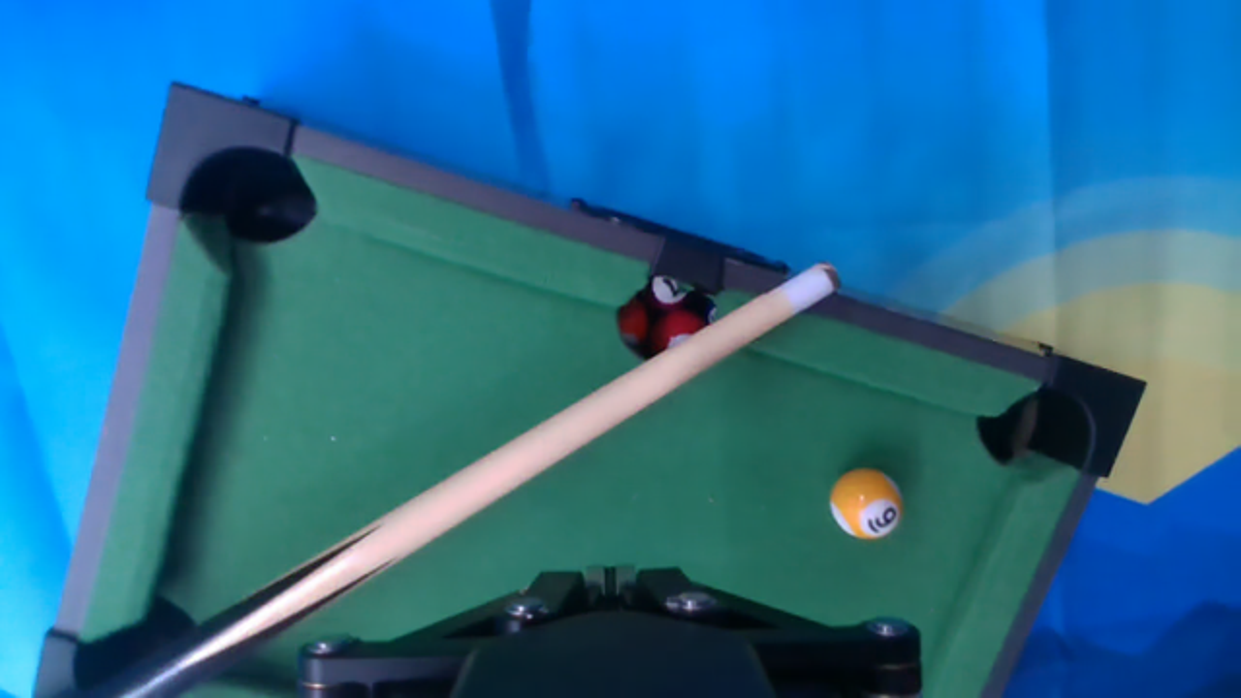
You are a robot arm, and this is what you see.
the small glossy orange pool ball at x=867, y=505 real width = 2.5 cm
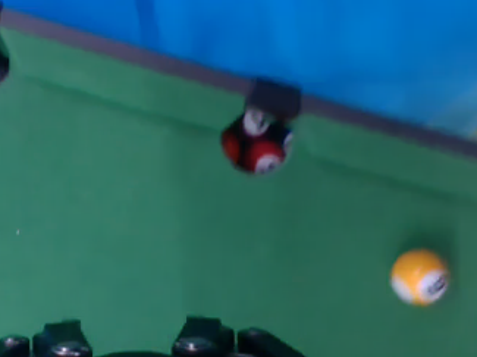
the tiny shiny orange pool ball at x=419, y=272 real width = 2.6 cm
